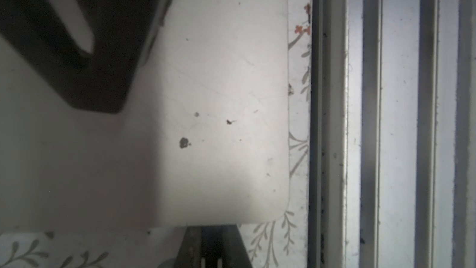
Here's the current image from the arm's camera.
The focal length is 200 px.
Input: teleop check: sideways distance from claw to the charger plug at (211,245) (centimetres)?
Output: 0.2 centimetres left
Input: teleop check: sideways distance from claw to the floral table cover at (21,260) (centimetres)?
Output: 9.5 centimetres left
Input: How far away from the viewer does the charger plug at (211,245) sit (centimetres)?
Output: 7.4 centimetres
